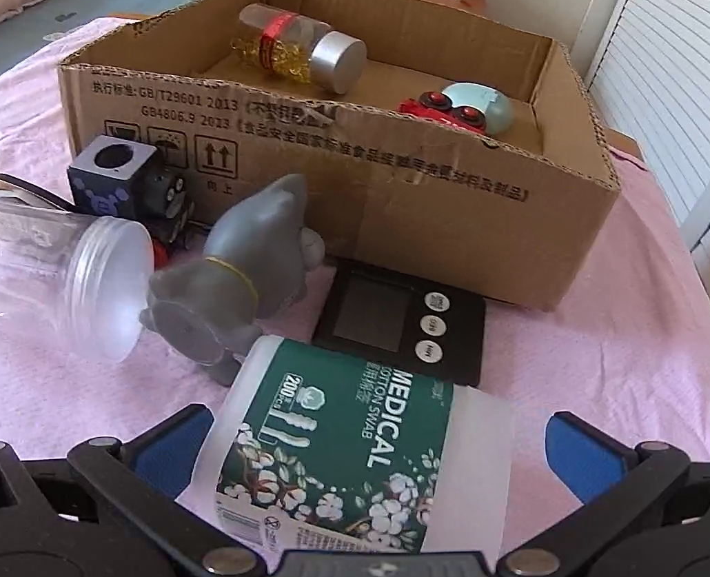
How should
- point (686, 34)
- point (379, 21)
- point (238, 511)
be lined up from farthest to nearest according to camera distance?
point (686, 34)
point (379, 21)
point (238, 511)

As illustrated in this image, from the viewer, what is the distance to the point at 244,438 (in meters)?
0.129

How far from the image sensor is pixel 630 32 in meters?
0.924

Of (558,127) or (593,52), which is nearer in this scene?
(558,127)

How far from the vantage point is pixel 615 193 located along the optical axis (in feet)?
0.580

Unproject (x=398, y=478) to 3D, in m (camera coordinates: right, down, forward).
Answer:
(0.011, 0.048, 0.125)

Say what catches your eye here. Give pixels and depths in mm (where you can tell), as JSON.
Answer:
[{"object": "cotton swab container", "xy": [352, 462], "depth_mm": 126}, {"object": "cardboard box", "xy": [345, 166], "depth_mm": 196}, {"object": "clear jar", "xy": [49, 280]}, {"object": "mint mouse", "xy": [480, 104]}, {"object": "dark cube", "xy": [114, 176], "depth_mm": 185}, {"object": "red toy car", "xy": [445, 109]}]

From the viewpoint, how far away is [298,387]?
0.140 m

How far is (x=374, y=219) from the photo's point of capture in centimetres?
21.1

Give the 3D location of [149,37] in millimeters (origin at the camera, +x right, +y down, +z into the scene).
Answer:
(-118, -141, 248)

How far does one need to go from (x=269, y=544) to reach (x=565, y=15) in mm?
1347

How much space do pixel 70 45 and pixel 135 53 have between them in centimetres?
21.4

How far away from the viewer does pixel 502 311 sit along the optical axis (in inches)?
9.09

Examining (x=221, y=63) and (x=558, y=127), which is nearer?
(x=558, y=127)

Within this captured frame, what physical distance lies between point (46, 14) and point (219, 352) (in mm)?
813

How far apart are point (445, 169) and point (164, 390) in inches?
5.26

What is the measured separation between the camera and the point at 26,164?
257 millimetres

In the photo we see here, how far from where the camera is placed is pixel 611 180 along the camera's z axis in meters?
0.181
